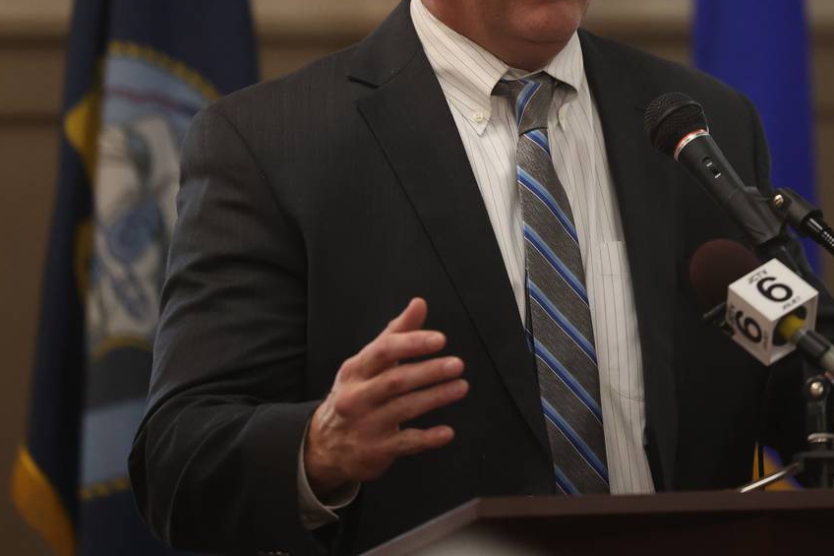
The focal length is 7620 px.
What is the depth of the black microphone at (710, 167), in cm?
597.3
